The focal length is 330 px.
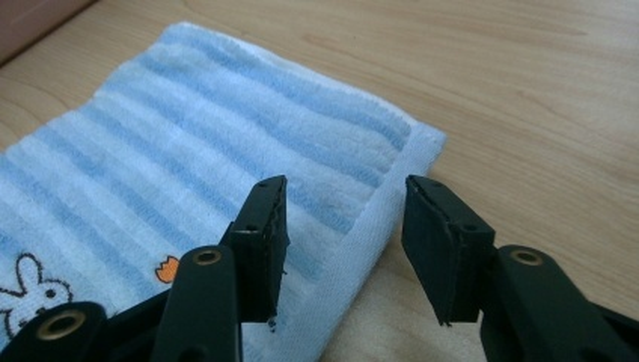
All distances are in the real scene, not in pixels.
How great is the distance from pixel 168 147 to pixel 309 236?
70 millimetres

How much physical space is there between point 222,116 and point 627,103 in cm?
18.1

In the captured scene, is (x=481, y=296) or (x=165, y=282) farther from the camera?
(x=165, y=282)

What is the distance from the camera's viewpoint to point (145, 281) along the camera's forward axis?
10.7cm

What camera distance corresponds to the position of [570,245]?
0.382 feet

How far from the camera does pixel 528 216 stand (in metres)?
0.123

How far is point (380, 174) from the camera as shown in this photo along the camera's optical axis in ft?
0.366

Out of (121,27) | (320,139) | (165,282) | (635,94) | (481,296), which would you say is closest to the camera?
(481,296)

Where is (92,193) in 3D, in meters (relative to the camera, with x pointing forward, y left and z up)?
(0.122, 0.085, -0.005)

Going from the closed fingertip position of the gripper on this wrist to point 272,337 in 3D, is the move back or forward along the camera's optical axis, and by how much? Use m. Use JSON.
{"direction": "back", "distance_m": 0.018}

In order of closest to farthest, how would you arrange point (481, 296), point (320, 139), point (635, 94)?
point (481, 296)
point (320, 139)
point (635, 94)

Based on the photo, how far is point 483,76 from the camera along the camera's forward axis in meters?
0.162

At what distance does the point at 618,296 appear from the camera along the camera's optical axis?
4.21 inches

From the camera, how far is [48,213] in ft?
0.386

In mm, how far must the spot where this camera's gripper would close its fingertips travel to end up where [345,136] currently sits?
25

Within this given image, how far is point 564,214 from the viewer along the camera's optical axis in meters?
0.122

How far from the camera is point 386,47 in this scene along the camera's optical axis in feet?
0.582

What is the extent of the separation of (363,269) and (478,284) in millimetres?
36

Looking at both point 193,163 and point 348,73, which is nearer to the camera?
point 193,163

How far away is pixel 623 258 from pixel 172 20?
25.1cm

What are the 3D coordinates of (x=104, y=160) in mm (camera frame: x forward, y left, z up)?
(129, 85, 8)

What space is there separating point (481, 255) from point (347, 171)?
0.057 meters

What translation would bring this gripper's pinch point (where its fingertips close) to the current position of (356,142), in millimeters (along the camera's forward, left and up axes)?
(6, -5, 20)

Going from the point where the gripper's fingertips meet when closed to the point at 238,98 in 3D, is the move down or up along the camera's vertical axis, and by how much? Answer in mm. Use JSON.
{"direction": "up", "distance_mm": 42}

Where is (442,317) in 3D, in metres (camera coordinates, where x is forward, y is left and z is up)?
(0.075, -0.028, -0.031)

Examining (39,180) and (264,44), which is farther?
(264,44)

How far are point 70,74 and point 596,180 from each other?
10.35 inches
